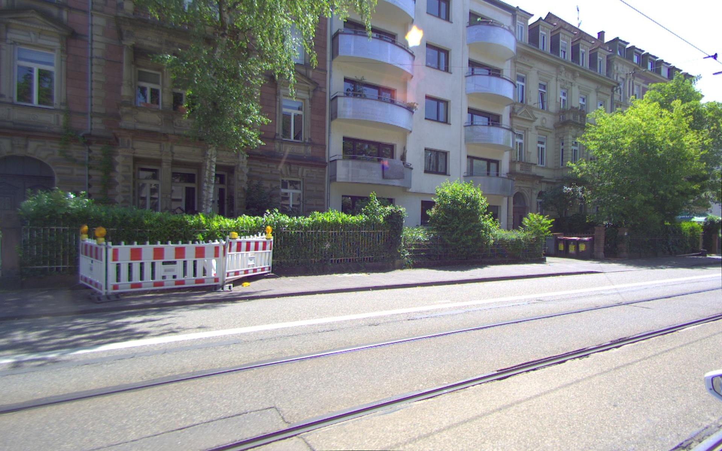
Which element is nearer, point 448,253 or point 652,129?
point 448,253

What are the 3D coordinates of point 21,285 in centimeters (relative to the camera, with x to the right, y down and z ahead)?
(-726, 117, 787)

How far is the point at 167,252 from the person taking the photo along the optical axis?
7900 mm

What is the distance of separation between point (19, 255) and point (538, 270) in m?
14.4

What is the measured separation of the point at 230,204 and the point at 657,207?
77.1 feet

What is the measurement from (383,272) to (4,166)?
1318cm

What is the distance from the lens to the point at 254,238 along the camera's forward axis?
32.0 ft

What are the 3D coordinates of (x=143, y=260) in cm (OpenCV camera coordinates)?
(-545, 77, 918)

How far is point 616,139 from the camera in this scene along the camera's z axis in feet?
71.9

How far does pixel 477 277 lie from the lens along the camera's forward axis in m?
10.9

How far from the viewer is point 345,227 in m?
12.2

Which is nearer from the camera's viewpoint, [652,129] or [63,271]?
[63,271]

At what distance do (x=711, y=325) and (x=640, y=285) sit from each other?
4.42 m

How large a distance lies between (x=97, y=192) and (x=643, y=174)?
28.1m

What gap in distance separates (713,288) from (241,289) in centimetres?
1136

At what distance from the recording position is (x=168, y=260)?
943 centimetres

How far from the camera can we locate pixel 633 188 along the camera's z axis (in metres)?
21.3

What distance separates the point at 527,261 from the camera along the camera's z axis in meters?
14.9

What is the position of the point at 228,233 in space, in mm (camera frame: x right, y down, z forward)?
(-3164, 109, 8685)

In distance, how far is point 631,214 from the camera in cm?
2141

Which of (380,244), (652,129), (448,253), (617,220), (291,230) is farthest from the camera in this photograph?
(617,220)

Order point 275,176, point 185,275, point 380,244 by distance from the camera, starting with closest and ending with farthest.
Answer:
1. point 185,275
2. point 380,244
3. point 275,176

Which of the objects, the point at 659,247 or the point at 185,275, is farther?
the point at 659,247
